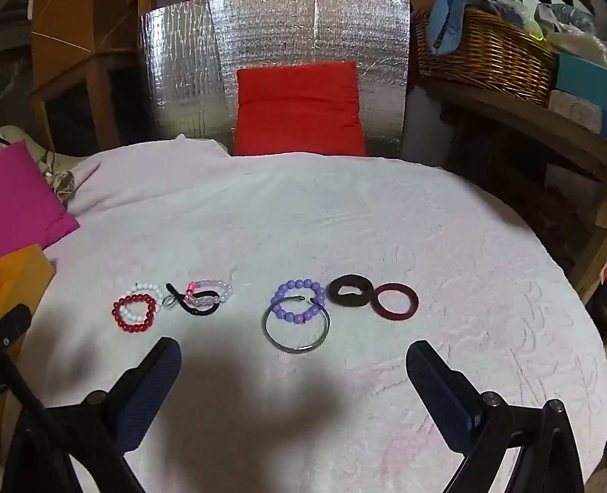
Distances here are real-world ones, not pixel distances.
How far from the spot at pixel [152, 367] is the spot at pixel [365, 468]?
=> About 17.3 cm.
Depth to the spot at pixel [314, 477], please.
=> About 14.3 cm.
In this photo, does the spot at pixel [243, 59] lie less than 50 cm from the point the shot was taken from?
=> No.
